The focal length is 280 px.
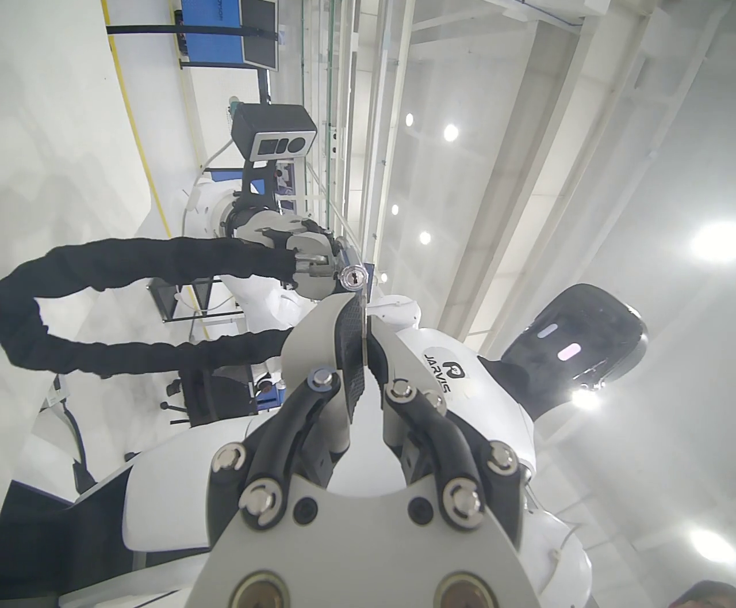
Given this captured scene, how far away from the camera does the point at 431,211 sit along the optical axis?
4319 millimetres

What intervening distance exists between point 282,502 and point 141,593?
59.0 cm

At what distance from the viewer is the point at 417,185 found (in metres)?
4.318

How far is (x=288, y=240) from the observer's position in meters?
0.224

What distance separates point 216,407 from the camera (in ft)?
5.646

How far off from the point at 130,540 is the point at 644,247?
4.446 meters

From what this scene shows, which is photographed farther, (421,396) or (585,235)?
(585,235)

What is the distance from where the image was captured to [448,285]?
459.9cm

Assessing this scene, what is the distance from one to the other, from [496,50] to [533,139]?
1.133m

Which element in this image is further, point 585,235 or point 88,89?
point 585,235

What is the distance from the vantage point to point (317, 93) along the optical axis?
3904 mm

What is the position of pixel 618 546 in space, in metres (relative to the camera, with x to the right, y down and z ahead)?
(3.205, 2.893, 3.009)

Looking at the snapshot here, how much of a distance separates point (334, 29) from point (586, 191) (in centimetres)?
401.0

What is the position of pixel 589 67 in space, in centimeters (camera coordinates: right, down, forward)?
(243.0, -265.6, 264.5)

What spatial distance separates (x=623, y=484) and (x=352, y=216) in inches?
219.66

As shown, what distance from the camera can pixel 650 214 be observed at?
2769 millimetres

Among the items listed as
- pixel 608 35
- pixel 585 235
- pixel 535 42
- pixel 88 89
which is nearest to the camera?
pixel 88 89

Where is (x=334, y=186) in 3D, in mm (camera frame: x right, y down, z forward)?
(-499, -2267, 4833)

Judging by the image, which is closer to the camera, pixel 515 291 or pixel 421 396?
pixel 421 396

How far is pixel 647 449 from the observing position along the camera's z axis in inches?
109.80

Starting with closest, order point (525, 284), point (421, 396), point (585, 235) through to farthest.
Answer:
point (421, 396) → point (585, 235) → point (525, 284)

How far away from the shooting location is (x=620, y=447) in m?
3.086

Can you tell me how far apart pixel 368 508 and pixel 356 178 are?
5321 millimetres
